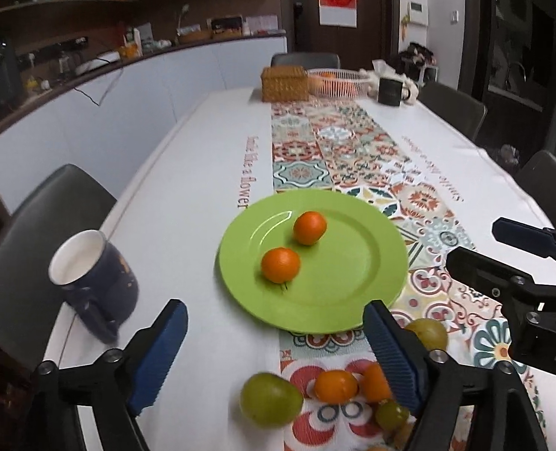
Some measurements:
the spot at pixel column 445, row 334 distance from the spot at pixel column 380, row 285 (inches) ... 3.6
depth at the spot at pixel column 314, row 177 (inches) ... 17.4
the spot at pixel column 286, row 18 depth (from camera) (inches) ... 62.8
